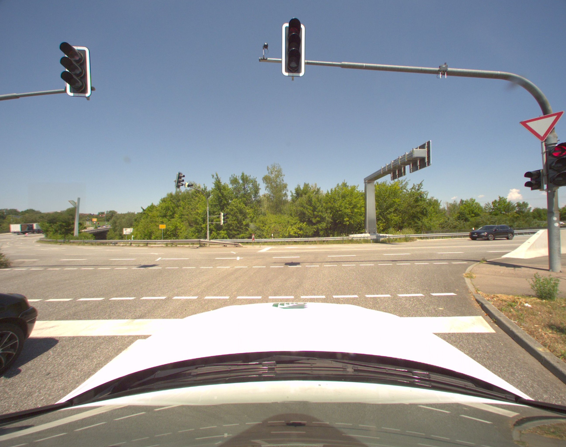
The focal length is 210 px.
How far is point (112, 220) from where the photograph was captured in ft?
255

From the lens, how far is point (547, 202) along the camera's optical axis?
6072mm

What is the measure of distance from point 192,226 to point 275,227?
14750mm

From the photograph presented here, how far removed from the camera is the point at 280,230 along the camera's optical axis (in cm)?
2844

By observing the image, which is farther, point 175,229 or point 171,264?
point 175,229

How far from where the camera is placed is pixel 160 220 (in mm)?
39724

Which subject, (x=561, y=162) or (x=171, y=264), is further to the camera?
(x=171, y=264)

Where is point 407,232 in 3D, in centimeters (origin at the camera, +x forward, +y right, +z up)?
(2574, 1464, -122)

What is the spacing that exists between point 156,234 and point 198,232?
1171cm

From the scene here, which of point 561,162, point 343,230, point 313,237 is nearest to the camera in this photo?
point 561,162

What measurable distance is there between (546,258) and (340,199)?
834 inches

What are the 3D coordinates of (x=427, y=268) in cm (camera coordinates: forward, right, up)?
(713, 474, -152)

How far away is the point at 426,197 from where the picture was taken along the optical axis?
32.8 m

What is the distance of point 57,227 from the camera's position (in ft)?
137

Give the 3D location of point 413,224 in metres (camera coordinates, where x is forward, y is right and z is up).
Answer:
(31.45, 18.72, -0.40)

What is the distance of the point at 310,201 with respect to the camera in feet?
89.1

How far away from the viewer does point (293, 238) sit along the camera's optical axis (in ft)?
82.8

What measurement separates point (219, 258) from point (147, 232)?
37.0 metres

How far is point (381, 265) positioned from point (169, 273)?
7.53 meters

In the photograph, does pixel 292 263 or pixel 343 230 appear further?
pixel 343 230

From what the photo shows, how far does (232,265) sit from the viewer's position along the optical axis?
343 inches

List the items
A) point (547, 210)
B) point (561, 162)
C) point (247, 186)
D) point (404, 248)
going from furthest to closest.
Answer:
point (247, 186) → point (404, 248) → point (547, 210) → point (561, 162)

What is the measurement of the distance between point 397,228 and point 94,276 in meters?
33.8
